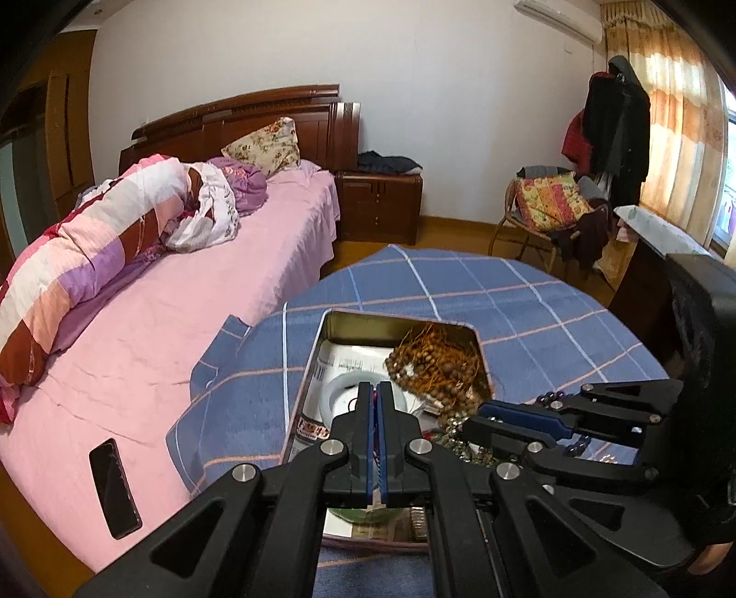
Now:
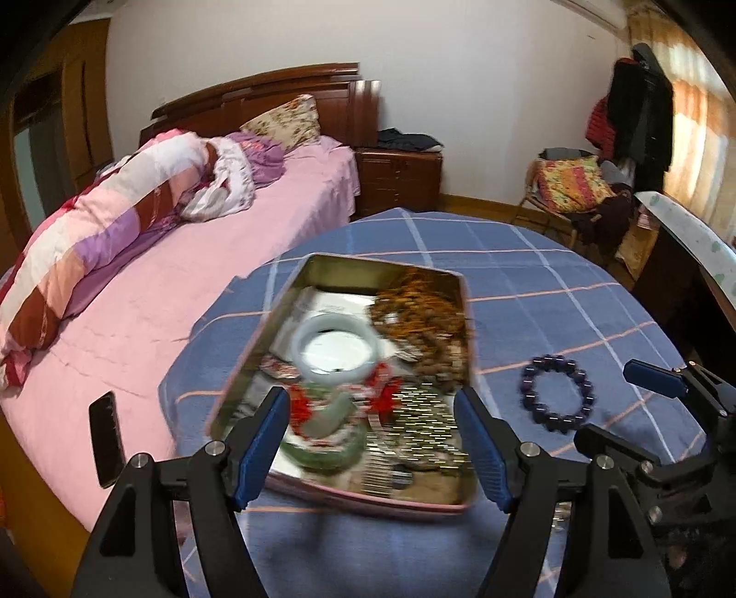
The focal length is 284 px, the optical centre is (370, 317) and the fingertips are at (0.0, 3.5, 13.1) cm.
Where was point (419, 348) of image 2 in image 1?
[442, 401]
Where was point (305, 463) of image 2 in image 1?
[354, 520]
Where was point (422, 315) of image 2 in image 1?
[441, 368]
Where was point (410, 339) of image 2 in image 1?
[433, 393]
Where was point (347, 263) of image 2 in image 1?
[362, 317]
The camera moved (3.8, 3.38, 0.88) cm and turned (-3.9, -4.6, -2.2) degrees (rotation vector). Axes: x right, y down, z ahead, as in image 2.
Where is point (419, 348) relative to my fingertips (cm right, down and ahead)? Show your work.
In image 1: (442, 401)
Lens distortion: too large to triangulate
Depth ≈ 21.4 cm
Right of the camera = (x - centre x) × depth / focal length = (419 - 370) × 21.4 / 284 = 3.7 cm
Down from the camera = (y - centre y) × depth / focal length = (348 - 317) × 21.4 / 284 = 2.3 cm
Offset = (right, down, depth) - fingertips = (3.7, 2.3, 21.4) - (0.0, 3.5, 13.1) = (3.7, -1.2, 8.3) cm
Would closing now pinch that exact spot? no
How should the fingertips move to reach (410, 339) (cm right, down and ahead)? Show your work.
In image 1: (433, 393)
Lens distortion: small
With the camera's turn undone = (433, 393) rotated by (3.9, 4.6, 2.2) degrees = (454, 377)
Shift in x = 454 - 410 = 44 px
Pixels from centre = 454 - 370 = 84 px
Depth = (focal length × move right - pixels from centre × move ahead) / shift = (284 × 3.8 - 84 × 0.88) / 44 = (1079.2 - 73.92) / 44 = 1005.28 / 44 = 22.8 cm
Right of the camera = (x - centre x) × depth / focal length = (410 - 370) × 22.8 / 284 = 3.2 cm
Down from the camera = (y - centre y) × depth / focal length = (339 - 317) × 22.8 / 284 = 1.8 cm
Offset = (right, down, depth) - fingertips = (3.2, 1.8, 22.8) - (0.0, 3.5, 13.1) = (3.2, -1.7, 9.7) cm
Would closing now pinch that exact spot? no
